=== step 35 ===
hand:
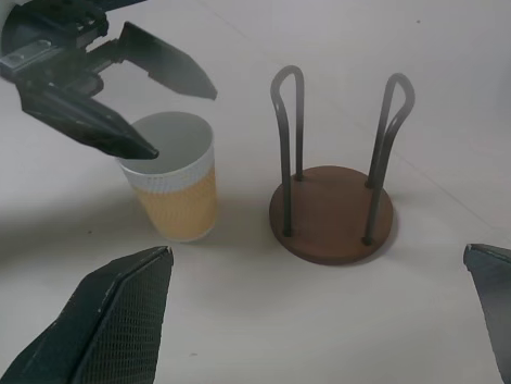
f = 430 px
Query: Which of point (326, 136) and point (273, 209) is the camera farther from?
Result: point (326, 136)
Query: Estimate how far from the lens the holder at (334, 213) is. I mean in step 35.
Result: ~35.9 cm
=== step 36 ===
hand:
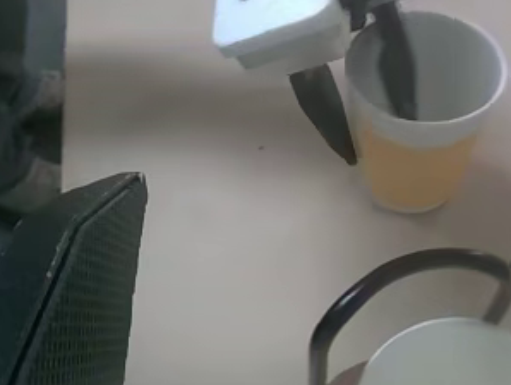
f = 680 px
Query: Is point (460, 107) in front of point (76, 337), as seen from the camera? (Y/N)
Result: N
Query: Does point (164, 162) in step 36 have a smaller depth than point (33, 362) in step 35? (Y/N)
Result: N
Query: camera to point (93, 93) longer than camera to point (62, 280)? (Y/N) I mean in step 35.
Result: N
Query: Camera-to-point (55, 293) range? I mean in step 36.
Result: ~7.0 cm
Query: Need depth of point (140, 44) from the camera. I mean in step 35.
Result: ~29.7 cm
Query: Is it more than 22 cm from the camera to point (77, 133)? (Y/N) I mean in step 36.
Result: Y
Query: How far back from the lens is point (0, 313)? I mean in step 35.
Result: ~32.7 cm
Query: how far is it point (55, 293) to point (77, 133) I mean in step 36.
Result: ~35.7 cm
